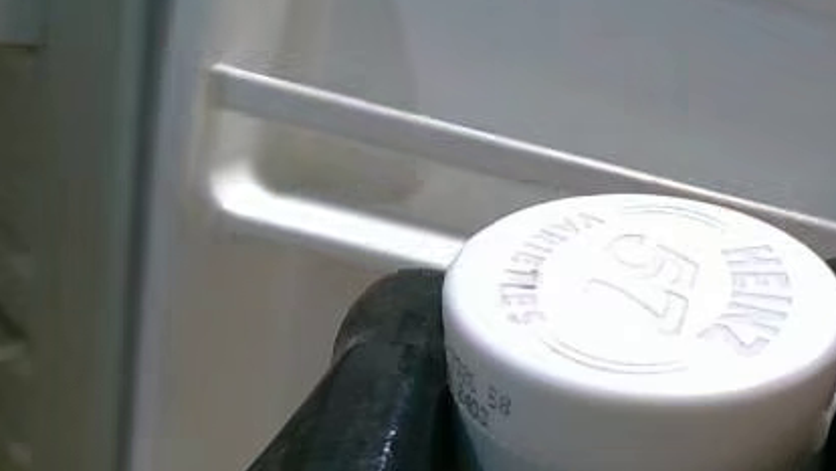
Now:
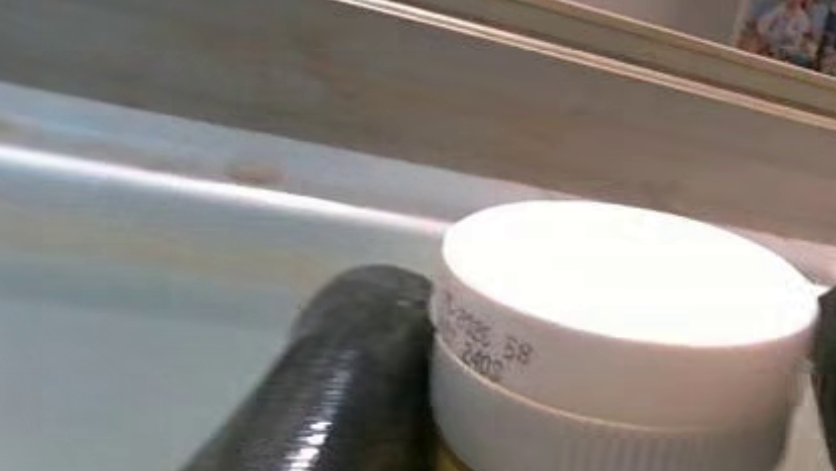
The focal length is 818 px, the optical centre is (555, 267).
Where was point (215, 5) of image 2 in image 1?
out of view
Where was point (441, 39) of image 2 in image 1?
out of view
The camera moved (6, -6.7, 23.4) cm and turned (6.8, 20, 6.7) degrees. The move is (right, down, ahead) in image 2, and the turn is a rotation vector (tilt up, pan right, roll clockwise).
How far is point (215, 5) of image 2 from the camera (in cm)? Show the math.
In image 1: out of view, so can't triangulate
Estimated depth ≈ 13.2 cm
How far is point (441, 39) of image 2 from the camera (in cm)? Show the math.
In image 1: out of view, so can't triangulate
Estimated depth ≈ 14.5 cm
